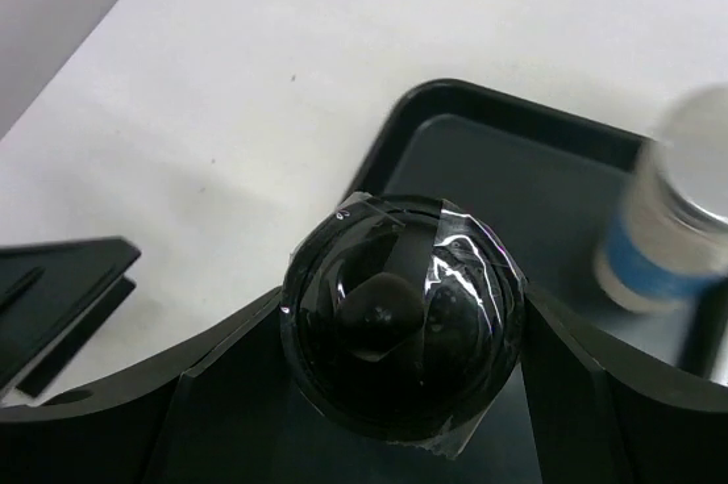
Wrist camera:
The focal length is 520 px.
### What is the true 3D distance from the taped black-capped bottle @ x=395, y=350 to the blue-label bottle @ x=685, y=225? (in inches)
4.8

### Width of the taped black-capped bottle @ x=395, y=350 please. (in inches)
2.4

